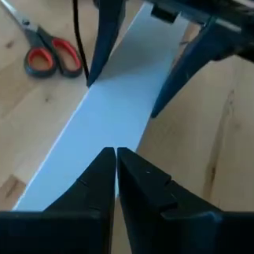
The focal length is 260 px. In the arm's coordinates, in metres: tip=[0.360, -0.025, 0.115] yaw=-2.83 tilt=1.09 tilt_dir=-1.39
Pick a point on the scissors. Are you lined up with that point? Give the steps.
Scissors: pixel (43, 46)
Spot straight below the gripper: (65, 242)
Error right in the image: about -0.047 m
Error up in the image: about 0.225 m
Image right, in the arm's axes = (cos(yaw), sin(yaw)) = (cos(-2.83), sin(-2.83)) = (-0.952, -0.307)
Image up, in the arm's axes = (-sin(yaw), cos(yaw)) = (0.307, -0.952)
Move = error right * image right + error up * image up = -0.047 * (-0.952, -0.307) + 0.225 * (0.307, -0.952) = (0.114, -0.200) m
Target = tip + move = (0.360, -0.025) + (0.114, -0.200) = (0.474, -0.225) m
Distance to move = sqrt(0.114^2 + (-0.200)^2) = 0.230 m
Lined up (within 0.02 m)? 0.230 >= 0.02, so no
